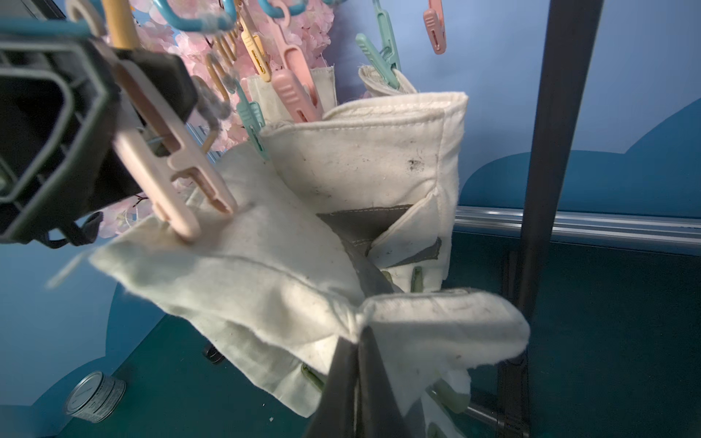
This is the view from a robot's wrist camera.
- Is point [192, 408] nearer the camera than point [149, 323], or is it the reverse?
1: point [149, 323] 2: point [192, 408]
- 2: point [192, 408]
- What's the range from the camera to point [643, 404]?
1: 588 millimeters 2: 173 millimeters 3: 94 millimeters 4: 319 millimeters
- 4: 319 millimeters
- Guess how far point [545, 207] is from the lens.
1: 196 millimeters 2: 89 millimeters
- 1: 196 millimeters
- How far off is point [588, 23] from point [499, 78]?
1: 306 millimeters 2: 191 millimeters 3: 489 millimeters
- 1: 306 millimeters
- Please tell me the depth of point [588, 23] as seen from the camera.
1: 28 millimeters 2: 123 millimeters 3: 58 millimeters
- 2: 123 millimeters
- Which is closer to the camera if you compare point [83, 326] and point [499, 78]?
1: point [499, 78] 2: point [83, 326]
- 1: point [499, 78]
